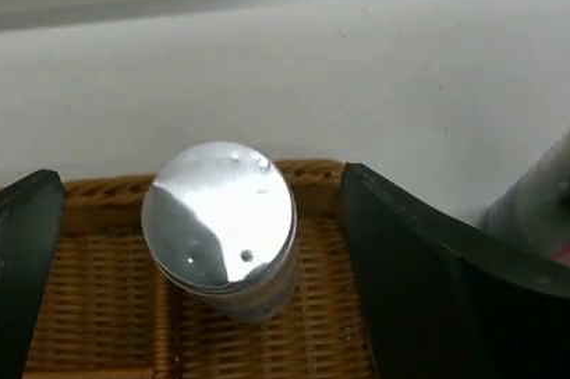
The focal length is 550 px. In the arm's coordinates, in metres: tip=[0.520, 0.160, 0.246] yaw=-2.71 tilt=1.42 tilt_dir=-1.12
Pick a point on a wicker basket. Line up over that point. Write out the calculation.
Wicker basket: at (152, 335)
Where the gripper would land: (227, 245)
Error right in the picture ≈ -0.052 m
Error up in the picture ≈ -0.013 m
Picture right, in the arm's axes = (cos(yaw), sin(yaw)) = (cos(-2.71), sin(-2.71)) = (-0.908, -0.418)
Picture up, in the arm's axes = (-sin(yaw), cos(yaw)) = (0.418, -0.908)
Move = error right · picture right + error up · picture up = -0.052 · (-0.908, -0.418) + (-0.013) · (0.418, -0.908) = (0.042, 0.034) m
Goal = tip + move = (0.520, 0.160) + (0.042, 0.034) = (0.562, 0.194) m
Length of the move = √(0.042² + 0.034²) = 0.054 m
Lined up to begin with (within 0.02 m)? 0.054 ≥ 0.02, so no
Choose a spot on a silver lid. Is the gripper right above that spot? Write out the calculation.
Silver lid: at (218, 208)
Where the gripper would land: (227, 245)
Error right in the picture ≈ -0.004 m
Error up in the picture ≈ 0.014 m
Picture right, in the arm's axes = (cos(yaw), sin(yaw)) = (cos(-2.71), sin(-2.71)) = (-0.908, -0.418)
Picture up, in the arm's axes = (-sin(yaw), cos(yaw)) = (0.418, -0.908)
Move = error right · picture right + error up · picture up = -0.004 · (-0.908, -0.418) + 0.014 · (0.418, -0.908) = (0.009, -0.011) m
Goal = tip + move = (0.520, 0.160) + (0.009, -0.011) = (0.529, 0.149) m
Length of the move = √(0.009² + (-0.011)²) = 0.014 m
Lined up (within 0.02 m)? 0.014 < 0.02, so yes
